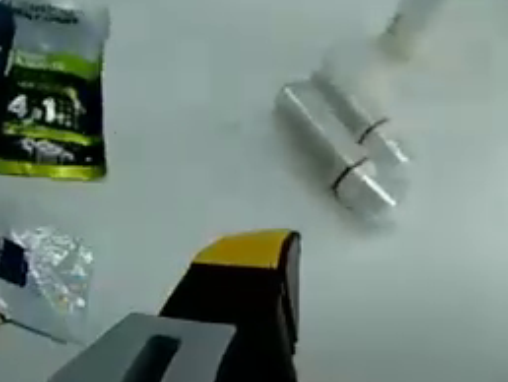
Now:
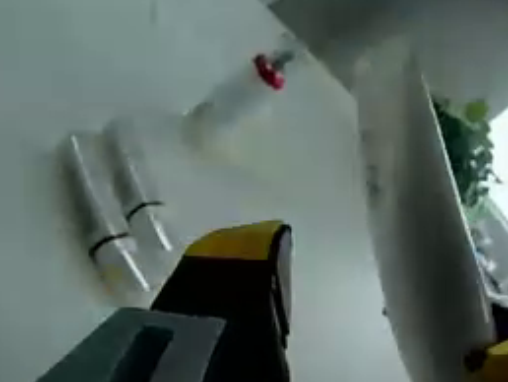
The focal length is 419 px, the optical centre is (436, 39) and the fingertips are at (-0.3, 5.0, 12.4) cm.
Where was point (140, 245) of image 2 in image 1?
[378, 165]
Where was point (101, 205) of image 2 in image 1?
[332, 141]
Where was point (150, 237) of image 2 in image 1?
[386, 155]
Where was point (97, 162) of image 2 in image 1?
[318, 102]
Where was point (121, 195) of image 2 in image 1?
[349, 125]
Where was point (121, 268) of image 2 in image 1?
[365, 194]
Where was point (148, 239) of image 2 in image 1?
[384, 157]
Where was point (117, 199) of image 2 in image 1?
[346, 129]
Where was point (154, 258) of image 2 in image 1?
[392, 175]
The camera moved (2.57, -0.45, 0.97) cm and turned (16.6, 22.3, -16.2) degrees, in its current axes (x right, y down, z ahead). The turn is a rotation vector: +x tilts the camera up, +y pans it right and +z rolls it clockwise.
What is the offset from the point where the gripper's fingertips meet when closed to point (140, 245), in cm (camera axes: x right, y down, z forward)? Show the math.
Match in image 1: (378, 165)
Lens distortion: too large to triangulate
Depth ~ 22.0 cm
Right of the camera ~ -21.5 cm
Down from the camera ~ 15.0 cm
From the fingertips = (right, down, depth) - fingertips = (-21.5, 15.0, 22.0) - (-0.3, 5.0, 12.4) = (-21.2, 10.0, 9.6) cm
Between the fingers? no
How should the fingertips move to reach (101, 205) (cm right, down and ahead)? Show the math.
Match in image 1: (332, 141)
Lens distortion: too large to triangulate
Depth ~ 19.0 cm
Right of the camera ~ -21.8 cm
Down from the camera ~ 10.9 cm
From the fingertips = (right, down, depth) - fingertips = (-21.8, 10.9, 19.0) - (-0.3, 5.0, 12.4) = (-21.5, 5.9, 6.6) cm
Between the fingers? no
